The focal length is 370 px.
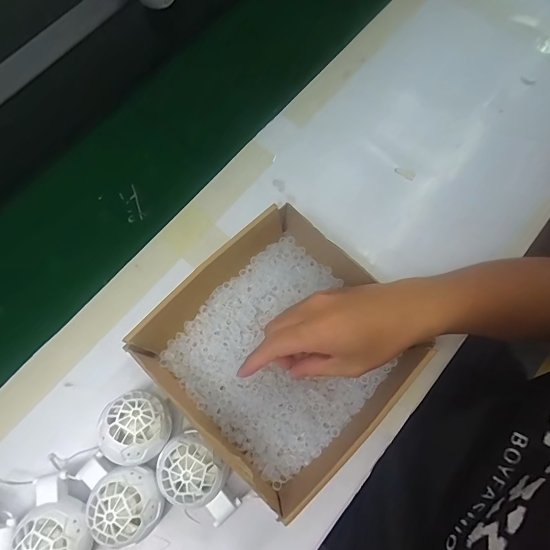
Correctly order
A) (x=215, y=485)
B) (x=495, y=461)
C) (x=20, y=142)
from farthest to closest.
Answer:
(x=20, y=142), (x=495, y=461), (x=215, y=485)

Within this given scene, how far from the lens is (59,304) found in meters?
0.436

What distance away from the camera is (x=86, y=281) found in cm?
44.2

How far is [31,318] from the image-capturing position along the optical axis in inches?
16.82

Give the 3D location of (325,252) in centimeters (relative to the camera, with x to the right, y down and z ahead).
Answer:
(5.7, -2.5, 41.0)

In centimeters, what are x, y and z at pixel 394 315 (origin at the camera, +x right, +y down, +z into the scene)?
(9.7, 3.3, 29.9)

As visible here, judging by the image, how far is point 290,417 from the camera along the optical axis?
362 mm

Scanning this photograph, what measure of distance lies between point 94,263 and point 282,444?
0.299 m

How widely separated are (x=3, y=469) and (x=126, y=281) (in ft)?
0.710

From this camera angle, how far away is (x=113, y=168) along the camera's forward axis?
2.330 feet

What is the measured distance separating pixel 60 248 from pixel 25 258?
0.140 ft

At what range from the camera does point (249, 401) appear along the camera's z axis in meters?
0.363

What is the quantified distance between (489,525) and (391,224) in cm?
42.6

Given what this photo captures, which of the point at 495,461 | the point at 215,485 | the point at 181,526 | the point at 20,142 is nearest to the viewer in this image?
the point at 215,485

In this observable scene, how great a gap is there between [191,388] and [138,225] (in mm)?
206

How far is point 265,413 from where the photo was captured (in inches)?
14.19

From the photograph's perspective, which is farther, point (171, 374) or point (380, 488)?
point (380, 488)

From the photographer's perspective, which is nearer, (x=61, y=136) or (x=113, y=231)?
(x=113, y=231)

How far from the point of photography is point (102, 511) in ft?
0.995

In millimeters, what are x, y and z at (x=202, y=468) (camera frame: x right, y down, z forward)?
(-61, 165, 313)

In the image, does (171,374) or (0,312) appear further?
(0,312)

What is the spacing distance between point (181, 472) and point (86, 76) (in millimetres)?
650

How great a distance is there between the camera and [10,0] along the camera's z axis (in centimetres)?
72.1
